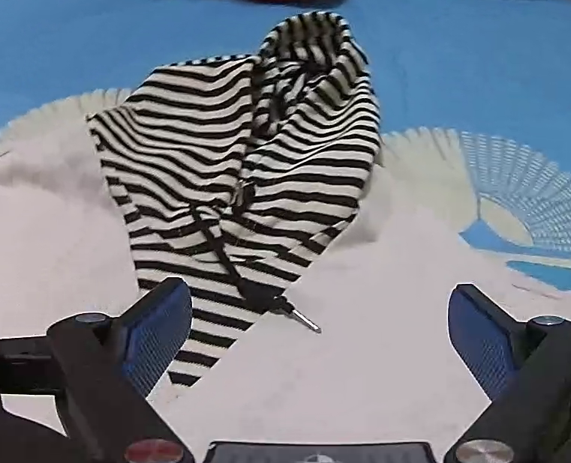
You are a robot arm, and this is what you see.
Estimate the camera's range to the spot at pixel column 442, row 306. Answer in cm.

The spot at pixel column 442, row 306 sits about 35.3 centimetres away.

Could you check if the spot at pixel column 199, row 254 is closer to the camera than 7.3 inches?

nope

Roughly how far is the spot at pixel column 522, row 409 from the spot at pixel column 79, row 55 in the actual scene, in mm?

roughly 647 millimetres

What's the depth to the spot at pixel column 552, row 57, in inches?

It's roughly 26.0 inches from the lens.

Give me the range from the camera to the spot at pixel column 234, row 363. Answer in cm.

It's about 31.9 centimetres away.

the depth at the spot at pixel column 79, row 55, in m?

0.607 metres.

